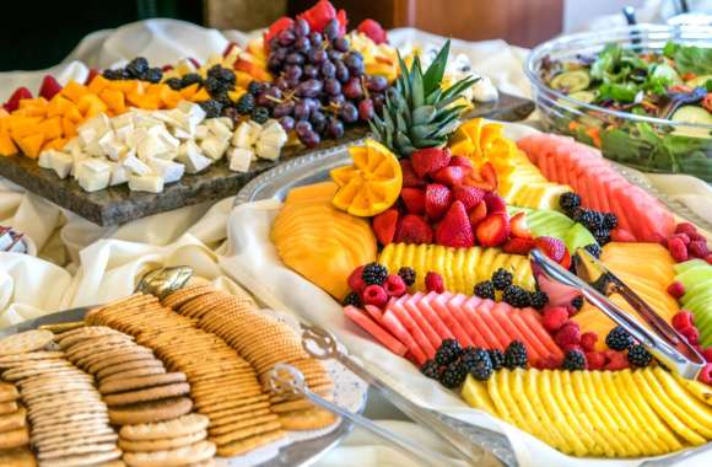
Ignore everything else; how wide is the silver serving tongs @ (598, 298) (m)? Use a full sentence.
Answer:
The span of the silver serving tongs @ (598, 298) from edge to edge is 0.03 metres.
Determine the length of the cracker @ (162, 443). Use m. Use a full sentence.
Answer:
Based on the photo, the length of the cracker @ (162, 443) is estimated at 0.07 metres.
Does the bunch of grapes fit in 0.35 metres of space side to side?
Answer:
Yep
Tell me how far it is between the cracker @ (162, 443) and the silver serving tongs @ (598, 298). Use m. Use a full sentence.
Answer:
The actual distance between the cracker @ (162, 443) and the silver serving tongs @ (598, 298) is close to 0.42 metres.
What's the camera depth reading for the bunch of grapes (m)? Use a full sentence.
Answer:
The estimated depth of the bunch of grapes from the camera is 1.80 metres.
I'm wondering how far the pile of strawberries @ (449, 205) is from the bunch of grapes @ (317, 84). Use m. Use a full sentence.
Answer:
The straight-line distance between the bunch of grapes @ (317, 84) and the pile of strawberries @ (449, 205) is 0.35 metres.
